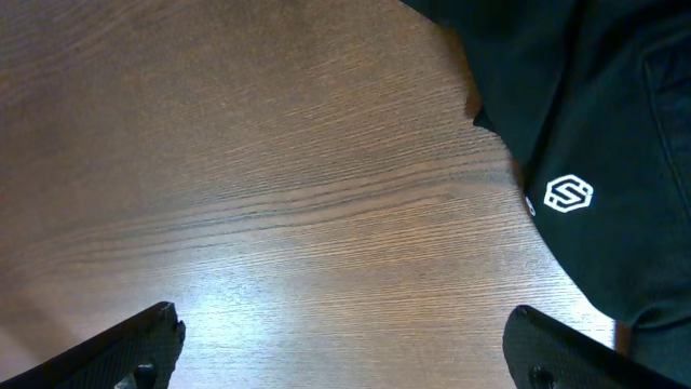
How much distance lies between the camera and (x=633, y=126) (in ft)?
0.535

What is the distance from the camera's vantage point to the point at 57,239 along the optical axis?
0.358 m

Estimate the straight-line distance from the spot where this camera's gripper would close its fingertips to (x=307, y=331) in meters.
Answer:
0.228

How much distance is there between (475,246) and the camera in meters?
0.236

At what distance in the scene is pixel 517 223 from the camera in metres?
0.223

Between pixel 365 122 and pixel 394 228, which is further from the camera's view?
pixel 394 228

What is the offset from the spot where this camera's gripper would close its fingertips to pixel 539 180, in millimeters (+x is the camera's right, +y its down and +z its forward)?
(109, -42, 98)

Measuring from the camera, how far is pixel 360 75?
218 mm

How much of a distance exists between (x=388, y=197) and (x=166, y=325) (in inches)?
6.83

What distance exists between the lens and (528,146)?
0.188 m

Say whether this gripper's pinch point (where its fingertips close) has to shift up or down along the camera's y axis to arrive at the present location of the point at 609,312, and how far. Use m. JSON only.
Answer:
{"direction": "down", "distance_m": 0.039}

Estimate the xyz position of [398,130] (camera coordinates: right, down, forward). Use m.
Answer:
(0.036, -0.040, 0.223)

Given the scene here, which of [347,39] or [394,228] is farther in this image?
[394,228]

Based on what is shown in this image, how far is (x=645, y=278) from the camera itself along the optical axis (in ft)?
0.631

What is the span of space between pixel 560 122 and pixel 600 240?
2.95 inches

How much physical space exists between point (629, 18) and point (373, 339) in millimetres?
260

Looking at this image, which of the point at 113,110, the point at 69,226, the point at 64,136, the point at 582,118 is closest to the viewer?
the point at 582,118

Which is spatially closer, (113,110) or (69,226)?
(113,110)

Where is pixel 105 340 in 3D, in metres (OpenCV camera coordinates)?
(-0.047, 0.029, 0.069)

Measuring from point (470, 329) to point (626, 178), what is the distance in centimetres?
14.6

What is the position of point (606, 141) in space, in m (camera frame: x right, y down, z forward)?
(0.129, -0.026, 0.169)

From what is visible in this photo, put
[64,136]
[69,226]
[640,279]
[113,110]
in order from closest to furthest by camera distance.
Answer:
1. [640,279]
2. [113,110]
3. [64,136]
4. [69,226]

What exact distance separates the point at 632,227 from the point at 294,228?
210 mm

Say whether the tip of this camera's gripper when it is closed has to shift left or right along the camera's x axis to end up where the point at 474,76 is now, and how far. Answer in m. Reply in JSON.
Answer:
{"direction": "right", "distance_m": 0.065}

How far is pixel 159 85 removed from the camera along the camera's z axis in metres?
0.262

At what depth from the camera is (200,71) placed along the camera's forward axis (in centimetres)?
24.8

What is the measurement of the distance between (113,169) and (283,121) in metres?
0.171
